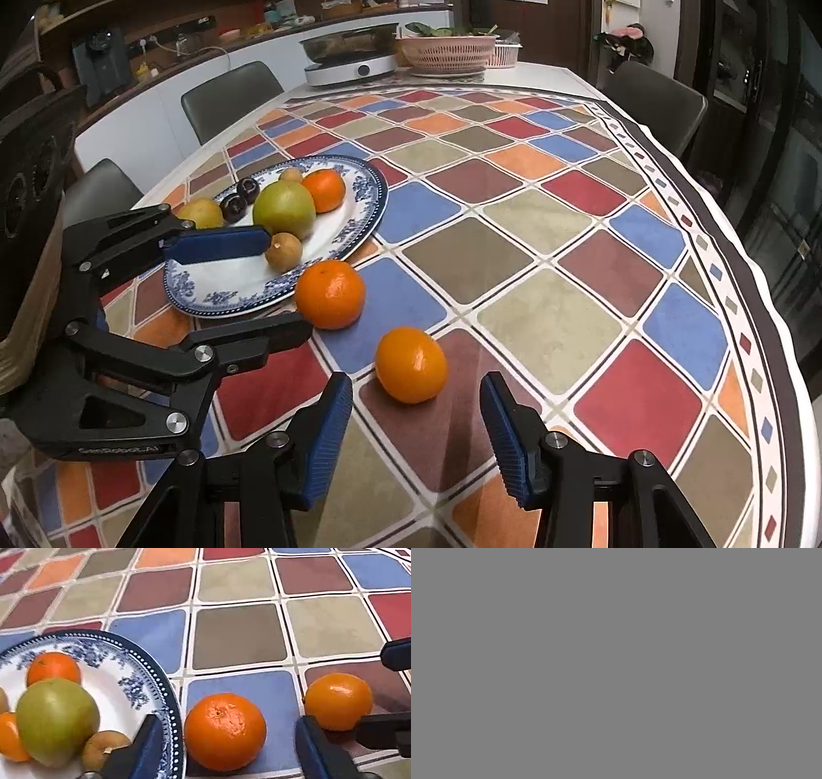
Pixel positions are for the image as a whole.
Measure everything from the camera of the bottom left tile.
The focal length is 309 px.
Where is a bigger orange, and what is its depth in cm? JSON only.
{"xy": [225, 732], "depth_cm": 13.5}
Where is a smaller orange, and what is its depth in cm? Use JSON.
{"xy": [339, 702], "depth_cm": 14.7}
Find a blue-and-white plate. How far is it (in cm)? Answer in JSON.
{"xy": [152, 676], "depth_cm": 18.4}
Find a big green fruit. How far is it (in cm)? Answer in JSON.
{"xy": [57, 722], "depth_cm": 13.1}
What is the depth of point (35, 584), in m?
0.324
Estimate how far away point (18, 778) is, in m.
0.145
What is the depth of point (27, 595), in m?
0.308
